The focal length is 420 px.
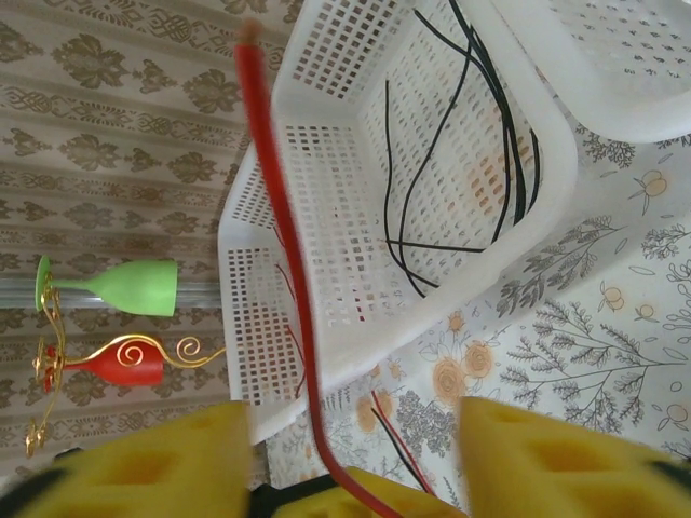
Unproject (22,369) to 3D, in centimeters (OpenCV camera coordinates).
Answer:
(-55.9, 19.0, 71.4)

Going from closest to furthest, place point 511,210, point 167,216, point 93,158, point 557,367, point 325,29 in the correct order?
1. point 557,367
2. point 511,210
3. point 325,29
4. point 93,158
5. point 167,216

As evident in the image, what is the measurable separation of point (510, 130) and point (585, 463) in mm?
289

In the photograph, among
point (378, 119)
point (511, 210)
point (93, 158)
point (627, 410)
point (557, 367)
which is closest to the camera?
point (627, 410)

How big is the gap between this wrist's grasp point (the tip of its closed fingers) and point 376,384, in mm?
386

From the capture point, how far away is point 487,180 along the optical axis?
33.4 centimetres

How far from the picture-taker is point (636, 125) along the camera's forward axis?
0.15 metres

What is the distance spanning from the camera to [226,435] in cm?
7.6

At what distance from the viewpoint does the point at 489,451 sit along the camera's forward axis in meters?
0.07

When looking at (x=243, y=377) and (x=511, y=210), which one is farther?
(x=243, y=377)

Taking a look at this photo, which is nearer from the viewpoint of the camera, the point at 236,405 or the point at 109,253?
the point at 236,405

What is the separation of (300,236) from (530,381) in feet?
0.77

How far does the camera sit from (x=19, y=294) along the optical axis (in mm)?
749

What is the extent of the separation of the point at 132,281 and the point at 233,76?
0.31 m

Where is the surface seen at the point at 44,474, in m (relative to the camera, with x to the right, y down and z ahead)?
(-0.046, 0.033, 0.063)

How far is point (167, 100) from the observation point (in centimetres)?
53.0

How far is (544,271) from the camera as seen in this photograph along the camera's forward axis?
293 mm

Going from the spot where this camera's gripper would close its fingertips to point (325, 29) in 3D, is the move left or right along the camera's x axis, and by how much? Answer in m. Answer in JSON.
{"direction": "left", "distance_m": 0.025}

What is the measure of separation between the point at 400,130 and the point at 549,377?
0.909 ft

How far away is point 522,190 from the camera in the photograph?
0.993 feet

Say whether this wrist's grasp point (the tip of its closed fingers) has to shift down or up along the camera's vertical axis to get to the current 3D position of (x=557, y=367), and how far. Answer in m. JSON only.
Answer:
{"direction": "down", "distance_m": 0.037}

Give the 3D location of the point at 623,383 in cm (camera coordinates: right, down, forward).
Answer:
(16.2, 7.3, 24.5)

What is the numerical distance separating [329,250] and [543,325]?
20.2cm

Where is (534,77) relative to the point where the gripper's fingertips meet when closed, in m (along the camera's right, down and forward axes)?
(0.082, -0.117, 0.093)

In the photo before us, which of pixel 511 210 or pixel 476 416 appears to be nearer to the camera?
pixel 476 416

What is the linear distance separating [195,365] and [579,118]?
2.145ft

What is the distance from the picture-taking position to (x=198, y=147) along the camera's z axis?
605 mm
